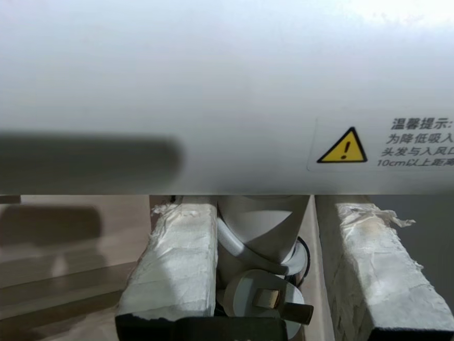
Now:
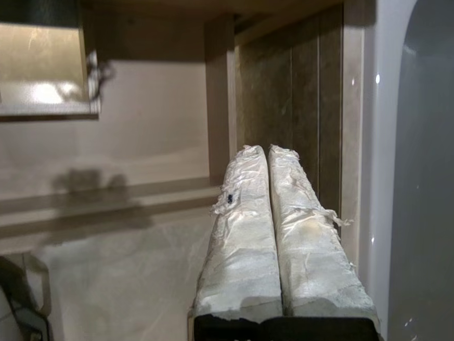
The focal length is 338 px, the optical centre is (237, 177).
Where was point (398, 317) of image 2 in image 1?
out of view
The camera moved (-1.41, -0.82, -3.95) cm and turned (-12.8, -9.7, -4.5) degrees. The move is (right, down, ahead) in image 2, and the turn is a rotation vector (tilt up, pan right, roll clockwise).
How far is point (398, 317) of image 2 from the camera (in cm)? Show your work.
Match in image 1: out of view, so can't triangulate
Depth ≈ 60.3 cm
